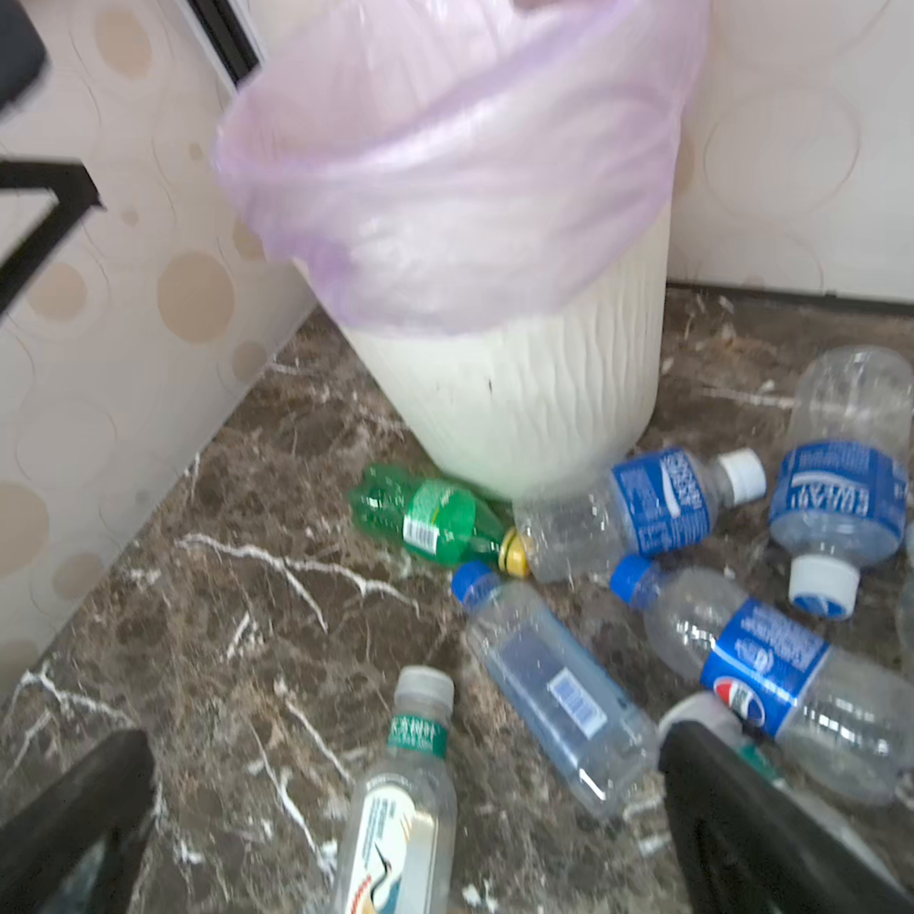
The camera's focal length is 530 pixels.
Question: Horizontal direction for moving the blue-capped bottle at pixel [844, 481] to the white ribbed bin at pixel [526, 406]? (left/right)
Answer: left

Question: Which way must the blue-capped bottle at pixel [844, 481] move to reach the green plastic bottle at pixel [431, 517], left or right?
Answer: left

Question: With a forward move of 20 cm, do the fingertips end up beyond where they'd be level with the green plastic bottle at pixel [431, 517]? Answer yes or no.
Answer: No.

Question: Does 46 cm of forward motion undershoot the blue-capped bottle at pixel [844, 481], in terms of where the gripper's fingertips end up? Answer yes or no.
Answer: No.

